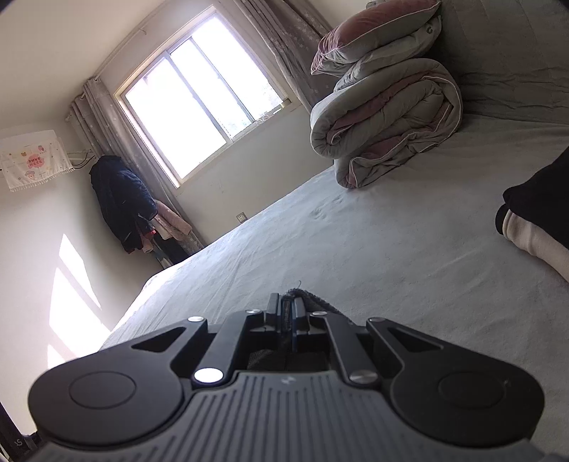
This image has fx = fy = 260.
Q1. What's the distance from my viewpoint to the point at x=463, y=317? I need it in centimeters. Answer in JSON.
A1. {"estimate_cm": 19.0}

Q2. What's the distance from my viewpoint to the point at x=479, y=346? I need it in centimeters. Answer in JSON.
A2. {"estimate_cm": 15.8}

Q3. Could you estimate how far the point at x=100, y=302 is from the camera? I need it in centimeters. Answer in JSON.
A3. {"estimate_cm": 166.9}

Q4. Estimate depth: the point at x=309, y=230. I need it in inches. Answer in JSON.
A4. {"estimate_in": 23.7}

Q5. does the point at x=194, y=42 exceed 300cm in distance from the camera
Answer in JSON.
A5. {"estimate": false}

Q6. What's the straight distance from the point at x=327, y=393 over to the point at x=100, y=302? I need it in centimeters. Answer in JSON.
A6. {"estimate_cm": 225.5}

